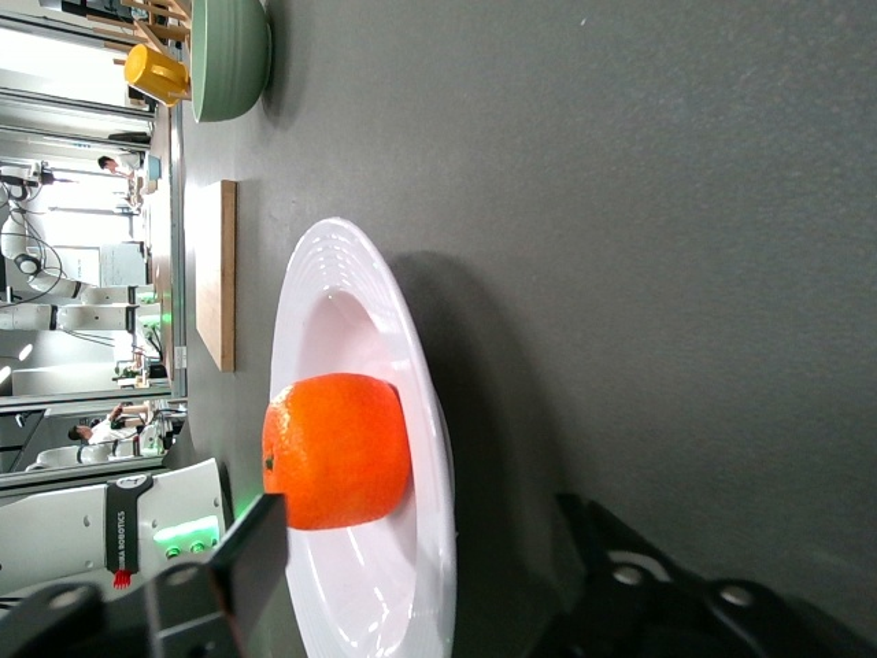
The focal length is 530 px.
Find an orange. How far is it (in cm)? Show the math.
Position in the image: (337, 450)
Edges: (328, 375), (343, 526)
Apparent size = √((343 − 328)² + (526 − 375)²) = 152 px
True size ≈ 6.3 cm
Depth = focal length × true size / apparent size = 530 × 6.3 / 152 = 22.0 cm
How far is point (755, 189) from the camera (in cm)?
10.6
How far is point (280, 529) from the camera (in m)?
0.150
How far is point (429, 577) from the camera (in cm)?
15.0
